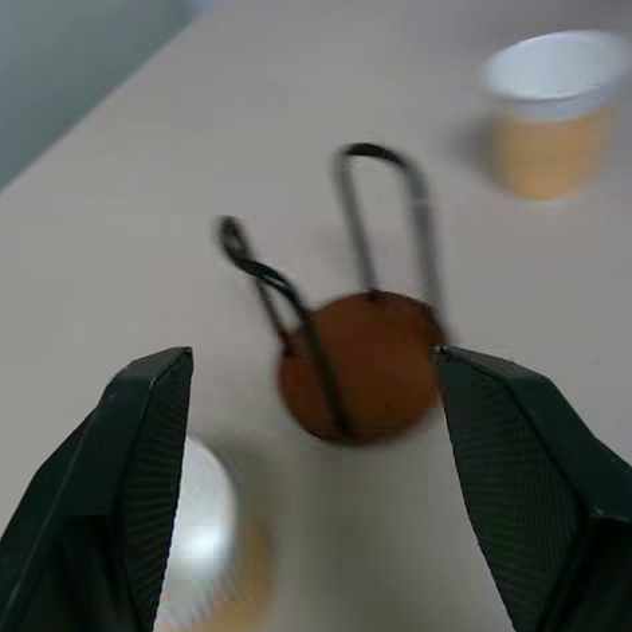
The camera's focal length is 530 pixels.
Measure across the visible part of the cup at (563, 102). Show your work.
Actual span ~ 9.5 cm
Endpoints: (554, 34), (575, 190)
Span in pixels = sqrt((575 - 554)**2 + (190 - 34)**2) = 157 px
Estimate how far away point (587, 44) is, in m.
0.307
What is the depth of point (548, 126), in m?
0.300
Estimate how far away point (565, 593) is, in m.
0.064
